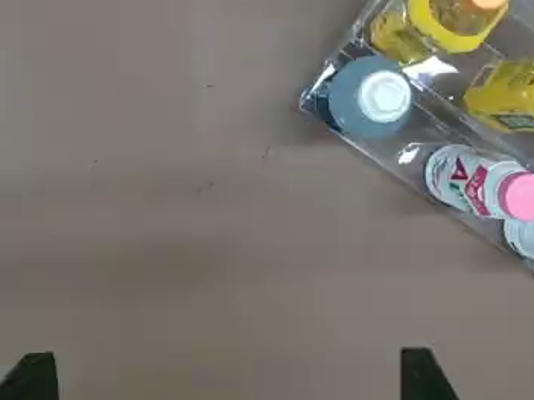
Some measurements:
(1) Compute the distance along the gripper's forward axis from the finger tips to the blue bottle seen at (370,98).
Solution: 29.9 cm
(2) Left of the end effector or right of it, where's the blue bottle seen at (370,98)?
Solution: right
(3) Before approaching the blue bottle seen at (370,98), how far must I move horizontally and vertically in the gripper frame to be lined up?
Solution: right: 8.6 cm / up: 5.9 cm
